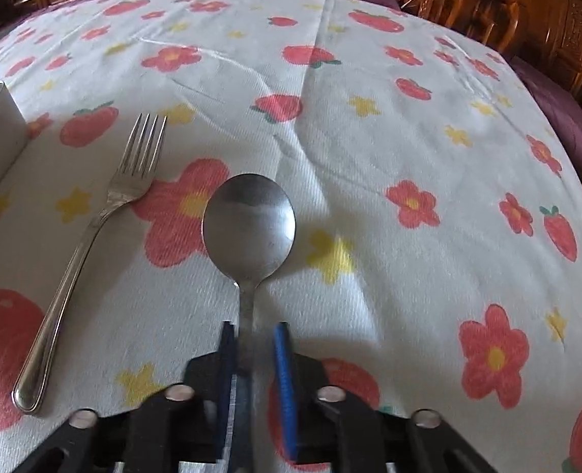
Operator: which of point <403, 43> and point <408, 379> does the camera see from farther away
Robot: Point <403, 43>, by depth.
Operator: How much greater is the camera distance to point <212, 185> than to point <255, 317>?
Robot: 3.4cm behind.
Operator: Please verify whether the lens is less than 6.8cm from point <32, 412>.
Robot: No.
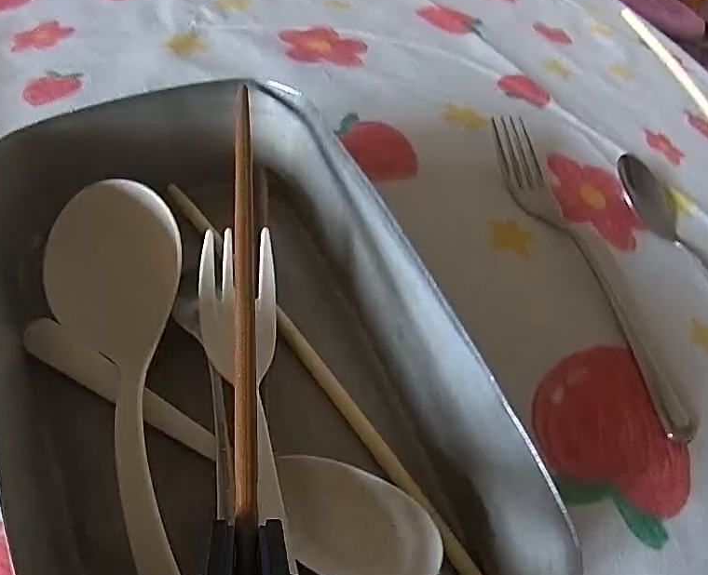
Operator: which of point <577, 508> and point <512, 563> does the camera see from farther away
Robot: Point <577, 508>, by depth.
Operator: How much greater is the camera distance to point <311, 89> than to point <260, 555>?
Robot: 20.6cm behind.
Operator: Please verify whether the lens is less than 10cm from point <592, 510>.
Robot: No.
